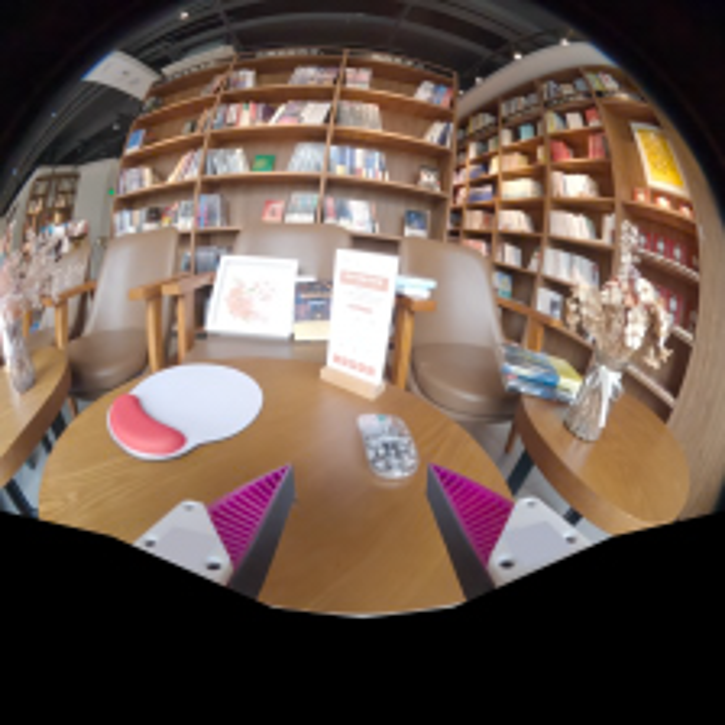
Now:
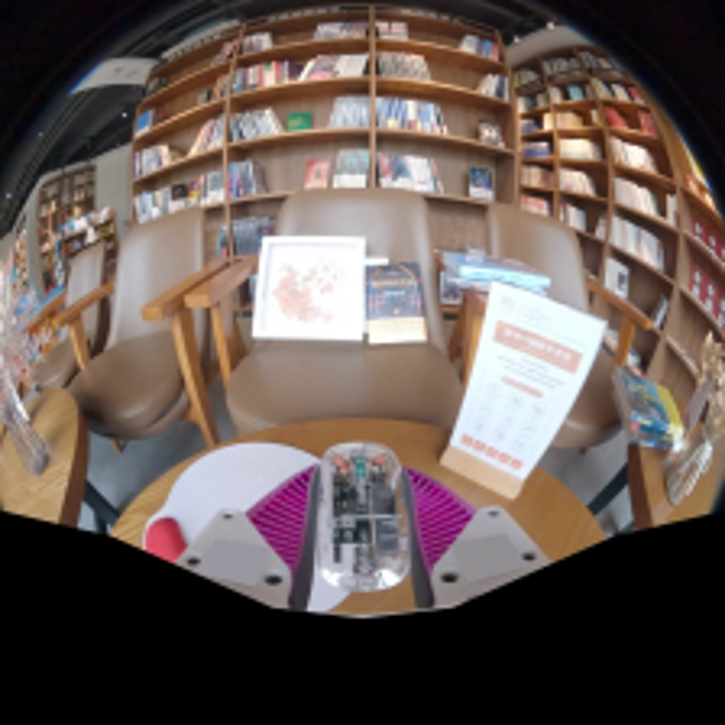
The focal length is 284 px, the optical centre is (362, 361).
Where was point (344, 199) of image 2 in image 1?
[287, 230]
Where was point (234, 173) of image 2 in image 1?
[203, 204]
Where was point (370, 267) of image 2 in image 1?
[300, 283]
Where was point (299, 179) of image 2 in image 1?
[257, 215]
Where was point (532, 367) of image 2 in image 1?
[362, 293]
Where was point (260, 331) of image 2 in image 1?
[212, 326]
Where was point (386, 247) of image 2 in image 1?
[315, 268]
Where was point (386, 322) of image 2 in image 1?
[309, 324]
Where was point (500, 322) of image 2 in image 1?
[342, 270]
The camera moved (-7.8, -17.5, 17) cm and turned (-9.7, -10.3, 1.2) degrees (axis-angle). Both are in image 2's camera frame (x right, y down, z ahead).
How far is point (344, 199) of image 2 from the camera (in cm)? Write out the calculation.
Match in image 1: (287, 230)
Lens distortion: too large to triangulate
Depth by eye ≈ 75.8 cm
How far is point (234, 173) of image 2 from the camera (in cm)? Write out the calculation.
Match in image 1: (203, 204)
Lens distortion: too large to triangulate
Depth by eye ≈ 131.2 cm
